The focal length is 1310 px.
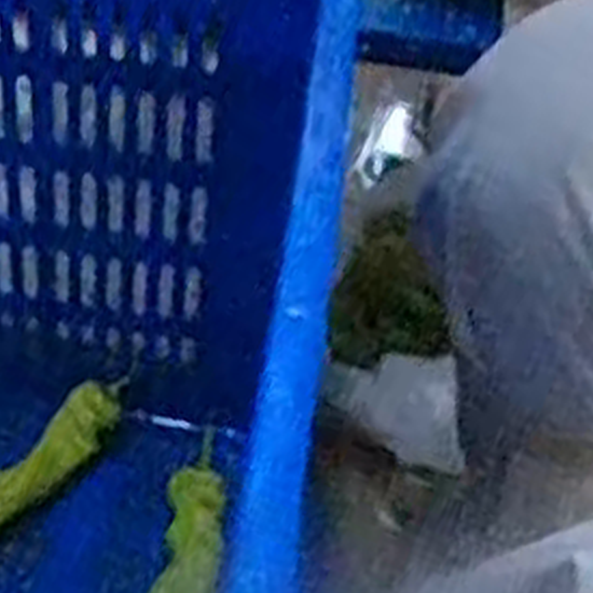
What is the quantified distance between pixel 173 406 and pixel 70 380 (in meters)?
0.075

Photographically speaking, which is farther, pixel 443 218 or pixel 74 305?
pixel 74 305

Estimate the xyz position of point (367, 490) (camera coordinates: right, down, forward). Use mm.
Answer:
(47, 130, 887)

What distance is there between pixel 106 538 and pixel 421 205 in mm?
406

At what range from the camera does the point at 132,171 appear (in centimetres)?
81.7

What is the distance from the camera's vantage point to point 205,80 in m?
0.770

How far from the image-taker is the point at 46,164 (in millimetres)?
812

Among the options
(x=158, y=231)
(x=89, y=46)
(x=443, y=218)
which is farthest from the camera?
(x=158, y=231)

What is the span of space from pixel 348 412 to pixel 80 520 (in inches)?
7.69

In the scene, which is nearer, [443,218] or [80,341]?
[443,218]

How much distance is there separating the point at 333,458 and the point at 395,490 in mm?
47

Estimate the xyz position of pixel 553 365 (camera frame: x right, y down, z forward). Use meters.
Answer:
(0.115, 0.031, 0.607)

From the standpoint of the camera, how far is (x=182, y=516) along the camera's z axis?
2.735 ft

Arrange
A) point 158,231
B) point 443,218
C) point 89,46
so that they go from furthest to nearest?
point 158,231, point 89,46, point 443,218

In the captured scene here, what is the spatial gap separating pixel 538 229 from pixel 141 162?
13.56 inches

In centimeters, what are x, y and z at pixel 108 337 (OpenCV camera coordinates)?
(-12.9, 2.8, 89.6)

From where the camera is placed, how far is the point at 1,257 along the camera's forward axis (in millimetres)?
853

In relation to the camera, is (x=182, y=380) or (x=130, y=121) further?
(x=182, y=380)

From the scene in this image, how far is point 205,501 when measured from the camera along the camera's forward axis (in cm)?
84.1

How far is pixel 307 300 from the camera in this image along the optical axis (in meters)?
0.475

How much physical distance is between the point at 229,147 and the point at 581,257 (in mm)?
325

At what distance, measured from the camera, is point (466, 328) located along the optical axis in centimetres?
63.6

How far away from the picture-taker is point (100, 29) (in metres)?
0.752
